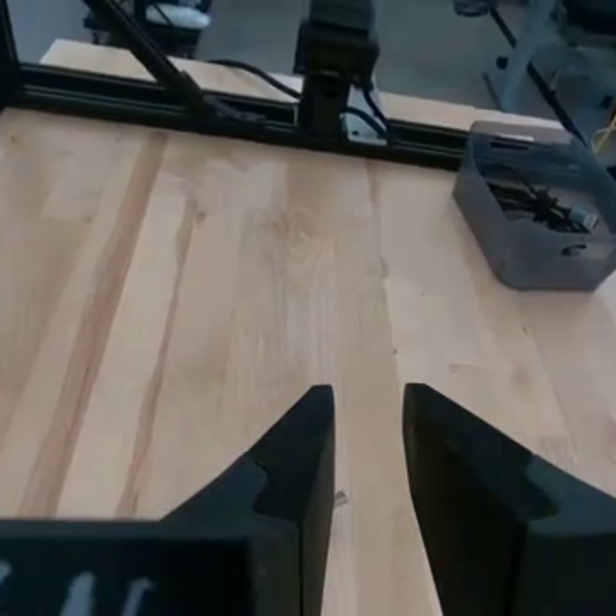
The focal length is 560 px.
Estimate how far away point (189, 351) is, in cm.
43.0
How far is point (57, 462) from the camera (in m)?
0.353
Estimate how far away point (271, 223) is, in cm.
55.1
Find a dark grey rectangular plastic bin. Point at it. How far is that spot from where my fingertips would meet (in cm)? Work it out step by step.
Where the fingertips would meet: pixel (364, 404), depth: about 10.9 cm
Dark grey rectangular plastic bin: pixel (539, 257), depth: about 51.9 cm
Ahead = object depth - fingertip depth = 51.9 - 10.9 = 41.0 cm
Right of the fingertips: about 20.4 cm
Down from the fingertips: about -6.8 cm
Total distance = sqrt(ahead^2 + right^2 + down^2) = sqrt(41.0^2 + 20.4^2 + (-6.8)^2) = 46.3 cm
